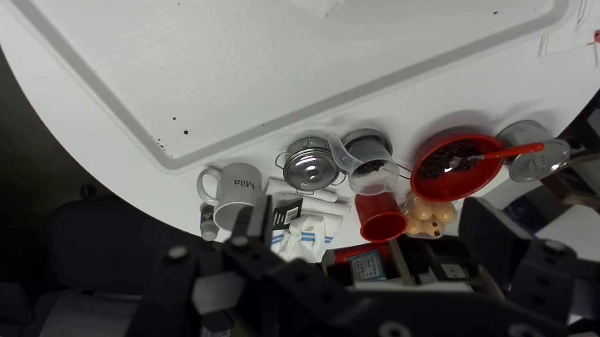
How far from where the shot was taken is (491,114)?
59.5cm

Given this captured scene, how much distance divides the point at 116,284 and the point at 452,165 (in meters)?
1.091

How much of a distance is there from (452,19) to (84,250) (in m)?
1.104

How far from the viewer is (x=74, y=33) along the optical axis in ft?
1.448

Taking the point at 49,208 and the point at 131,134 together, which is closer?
the point at 131,134

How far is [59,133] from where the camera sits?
0.537 metres

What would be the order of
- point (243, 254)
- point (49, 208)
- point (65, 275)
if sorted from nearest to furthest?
point (243, 254), point (65, 275), point (49, 208)

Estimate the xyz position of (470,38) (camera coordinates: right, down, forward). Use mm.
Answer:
(245, -189, 495)

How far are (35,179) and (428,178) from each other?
155.3 cm

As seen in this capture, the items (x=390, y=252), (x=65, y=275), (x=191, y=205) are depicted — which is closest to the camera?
(x=191, y=205)

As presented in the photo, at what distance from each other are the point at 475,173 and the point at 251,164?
0.409 metres

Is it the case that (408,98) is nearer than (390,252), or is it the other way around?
(408,98)

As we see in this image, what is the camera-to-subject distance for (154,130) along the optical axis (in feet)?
1.803

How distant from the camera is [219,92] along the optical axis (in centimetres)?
51.6

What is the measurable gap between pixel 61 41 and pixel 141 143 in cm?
16.8

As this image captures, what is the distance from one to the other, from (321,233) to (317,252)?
0.213 ft

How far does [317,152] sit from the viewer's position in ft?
1.864

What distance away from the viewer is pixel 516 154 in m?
0.542

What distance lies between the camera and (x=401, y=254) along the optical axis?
1352 millimetres

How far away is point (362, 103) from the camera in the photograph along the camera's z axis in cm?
53.0

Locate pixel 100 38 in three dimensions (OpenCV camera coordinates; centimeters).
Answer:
(-26.1, -17.1, 44.9)

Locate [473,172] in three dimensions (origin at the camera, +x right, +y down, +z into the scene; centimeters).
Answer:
(31.8, 0.7, 63.4)

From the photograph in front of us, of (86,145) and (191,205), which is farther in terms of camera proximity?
(191,205)
